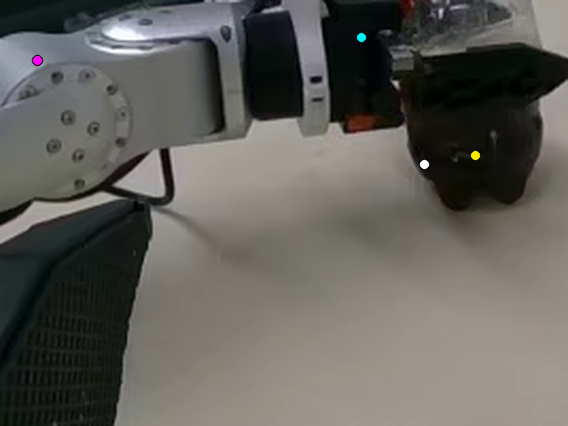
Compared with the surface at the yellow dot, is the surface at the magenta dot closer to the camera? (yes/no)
Yes.
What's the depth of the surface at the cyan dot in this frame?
14.3 in.
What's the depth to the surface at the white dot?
15.8 in.
